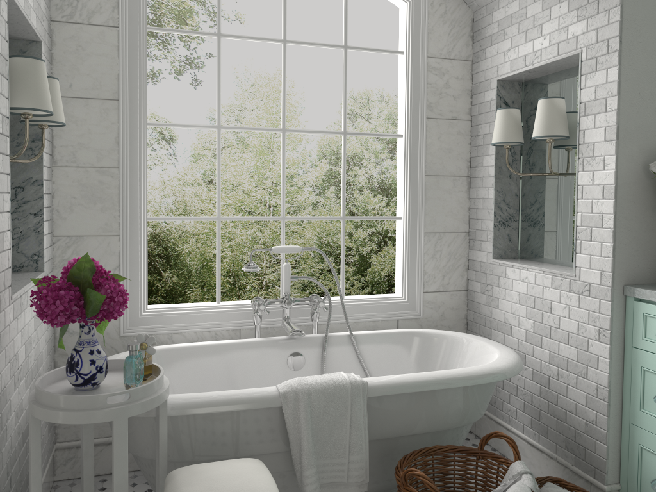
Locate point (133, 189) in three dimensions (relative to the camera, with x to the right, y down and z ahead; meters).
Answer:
(-1.06, -0.18, 3.09)

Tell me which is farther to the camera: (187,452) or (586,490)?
(586,490)

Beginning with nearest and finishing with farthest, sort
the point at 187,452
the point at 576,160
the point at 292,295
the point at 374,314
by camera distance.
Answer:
1. the point at 187,452
2. the point at 576,160
3. the point at 374,314
4. the point at 292,295

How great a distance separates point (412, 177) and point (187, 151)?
17.1 feet

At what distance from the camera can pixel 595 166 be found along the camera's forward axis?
268 centimetres

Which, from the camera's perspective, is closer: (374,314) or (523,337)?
(523,337)

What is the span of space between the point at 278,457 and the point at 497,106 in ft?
7.69

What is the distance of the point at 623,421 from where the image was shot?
263 cm

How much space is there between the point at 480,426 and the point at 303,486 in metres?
1.84

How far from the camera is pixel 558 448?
115 inches

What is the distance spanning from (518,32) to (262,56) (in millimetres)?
5696

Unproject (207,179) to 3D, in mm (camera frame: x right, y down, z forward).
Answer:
(-1737, -614, 8210)

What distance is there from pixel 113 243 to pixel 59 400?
141 cm

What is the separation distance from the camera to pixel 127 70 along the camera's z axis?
3.05 meters

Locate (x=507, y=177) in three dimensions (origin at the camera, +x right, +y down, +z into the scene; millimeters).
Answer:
(1102, -276, 3479)

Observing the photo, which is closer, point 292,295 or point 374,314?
point 374,314

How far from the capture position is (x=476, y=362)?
3.06 m

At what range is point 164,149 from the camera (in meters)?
8.01

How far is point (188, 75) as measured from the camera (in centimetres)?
806

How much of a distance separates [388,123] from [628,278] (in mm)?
6680

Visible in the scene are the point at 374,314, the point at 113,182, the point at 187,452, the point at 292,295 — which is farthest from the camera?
the point at 292,295

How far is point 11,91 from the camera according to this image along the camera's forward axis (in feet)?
6.92

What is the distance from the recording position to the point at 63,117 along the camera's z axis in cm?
254
